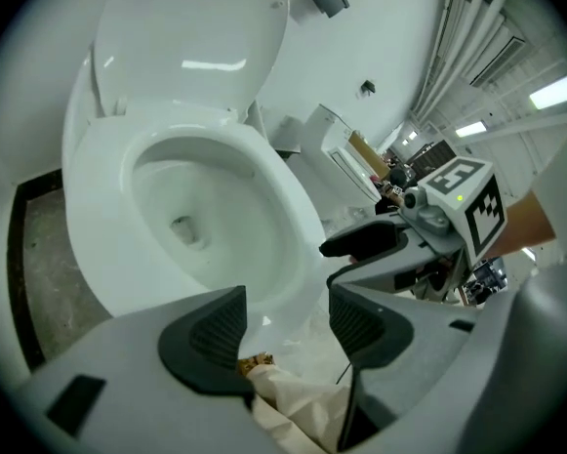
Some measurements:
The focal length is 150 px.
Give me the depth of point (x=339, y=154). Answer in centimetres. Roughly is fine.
81
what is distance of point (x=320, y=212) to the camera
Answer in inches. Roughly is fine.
43
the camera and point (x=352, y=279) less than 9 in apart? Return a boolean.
True
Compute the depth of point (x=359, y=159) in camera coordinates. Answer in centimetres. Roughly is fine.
141
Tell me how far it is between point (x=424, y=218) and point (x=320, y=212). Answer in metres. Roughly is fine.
0.99
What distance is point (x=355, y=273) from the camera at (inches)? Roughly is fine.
5
